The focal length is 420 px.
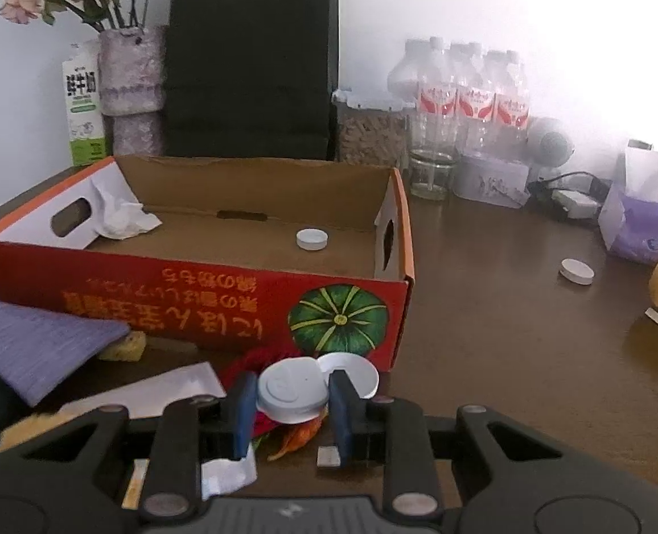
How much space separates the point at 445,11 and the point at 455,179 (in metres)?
0.284

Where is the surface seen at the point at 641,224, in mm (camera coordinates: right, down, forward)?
(410, -58, 439)

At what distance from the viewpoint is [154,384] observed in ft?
0.636

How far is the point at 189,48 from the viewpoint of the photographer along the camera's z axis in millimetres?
554

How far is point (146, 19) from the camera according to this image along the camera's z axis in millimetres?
627

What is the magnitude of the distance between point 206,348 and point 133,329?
0.185 ft

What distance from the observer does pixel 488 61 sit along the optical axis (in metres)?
0.585

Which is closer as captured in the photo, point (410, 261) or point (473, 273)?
point (410, 261)

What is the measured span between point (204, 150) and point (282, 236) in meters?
0.285

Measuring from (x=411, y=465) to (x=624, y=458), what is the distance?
0.793 ft

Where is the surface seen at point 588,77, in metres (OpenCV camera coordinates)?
(0.455, -0.327, 0.576)

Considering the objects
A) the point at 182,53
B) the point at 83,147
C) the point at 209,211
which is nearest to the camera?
the point at 209,211

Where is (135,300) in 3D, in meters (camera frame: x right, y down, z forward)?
(-0.129, 0.022, 0.262)

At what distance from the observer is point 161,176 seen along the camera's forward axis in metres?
0.458

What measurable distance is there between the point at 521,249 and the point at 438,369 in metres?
0.244

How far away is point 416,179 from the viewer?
0.584 meters

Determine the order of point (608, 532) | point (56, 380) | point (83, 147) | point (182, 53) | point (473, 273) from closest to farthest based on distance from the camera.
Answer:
point (608, 532) < point (56, 380) < point (473, 273) < point (182, 53) < point (83, 147)

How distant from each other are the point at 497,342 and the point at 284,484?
7.77 inches

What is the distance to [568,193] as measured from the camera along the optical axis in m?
0.589

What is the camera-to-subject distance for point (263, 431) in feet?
0.693

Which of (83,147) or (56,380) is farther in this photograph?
(83,147)

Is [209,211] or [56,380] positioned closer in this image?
[56,380]

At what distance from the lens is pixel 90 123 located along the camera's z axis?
63.9 cm
